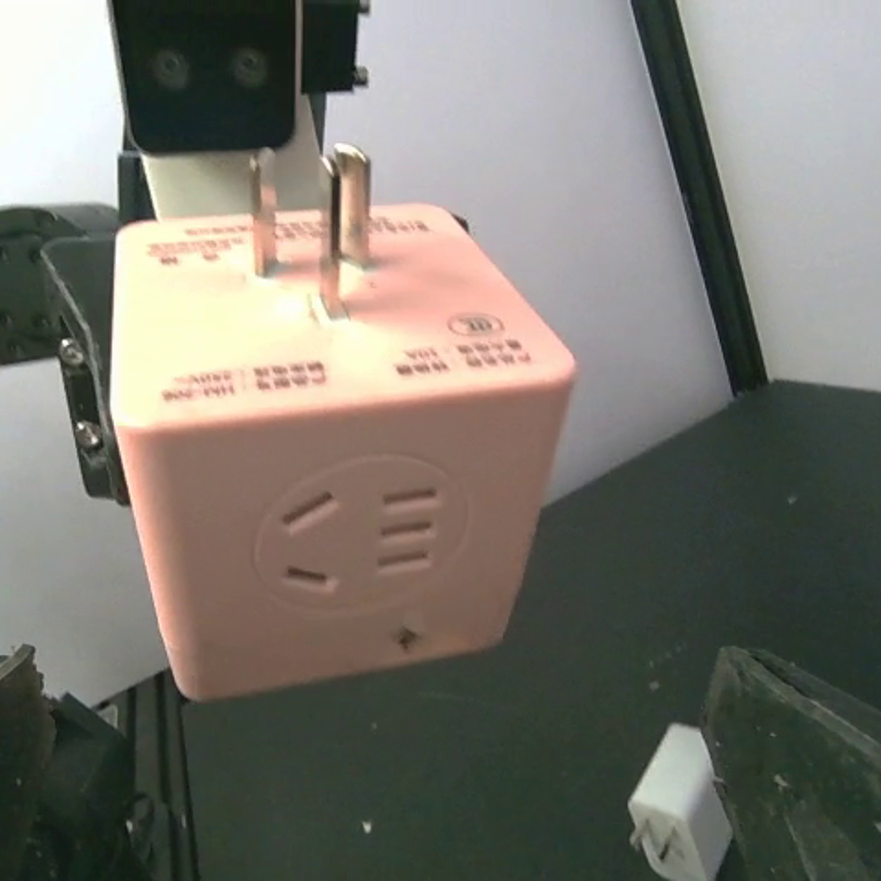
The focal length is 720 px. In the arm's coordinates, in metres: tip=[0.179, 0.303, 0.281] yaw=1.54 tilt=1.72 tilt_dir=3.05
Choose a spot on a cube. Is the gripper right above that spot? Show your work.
Cube: at (345, 459)
Where the gripper would land: (376, 692)
Error right in the picture ≈ 0.008 m (as if seen from straight overhead; perspective puts the point's pixel left of the landing spot)
Error up in the picture ≈ 0.005 m
Picture right, in the arm's axes = (cos(yaw), sin(yaw)) = (cos(1.54), sin(1.54)) = (0.031, 1.000)
Picture up, in the arm's axes = (-sin(yaw), cos(yaw)) = (-1.000, 0.031)
Move = error right × picture right + error up × picture up = 0.008 × (0.031, 1.000) + 0.005 × (-1.000, 0.031) = (-0.005, 0.008) m
Target = tip + move = (0.179, 0.303) + (-0.005, 0.008) = (0.174, 0.311) m
Length of the move = √((-0.005)² + 0.008²) = 0.009 m
Lined up (within 0.02 m)? 0.009 < 0.02, so yes
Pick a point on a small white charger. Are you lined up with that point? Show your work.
Small white charger: at (676, 826)
Where the gripper would land: (376, 692)
Error right in the picture ≈ 0.054 m
Error up in the picture ≈ 0.173 m (as if seen from straight overhead; perspective puts the point's pixel below the landing spot)
Picture right, in the arm's axes = (cos(yaw), sin(yaw)) = (cos(1.54), sin(1.54)) = (0.031, 1.000)
Picture up, in the arm's axes = (-sin(yaw), cos(yaw)) = (-1.000, 0.031)
Move = error right × picture right + error up × picture up = 0.054 × (0.031, 1.000) + 0.173 × (-1.000, 0.031) = (-0.171, 0.059) m
Target = tip + move = (0.179, 0.303) + (-0.171, 0.059) = (0.008, 0.362) m
Length of the move = √((-0.171)² + 0.059²) = 0.181 m
Lined up (within 0.02 m)? 0.181 ≥ 0.02, so no
